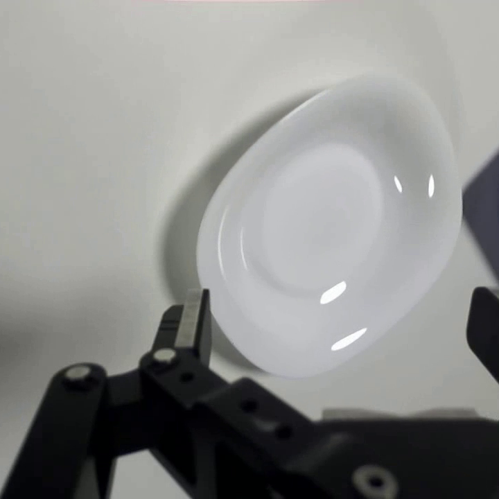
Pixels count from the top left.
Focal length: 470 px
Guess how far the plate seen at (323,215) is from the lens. That's 36.7 cm.
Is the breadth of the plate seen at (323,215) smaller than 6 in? No
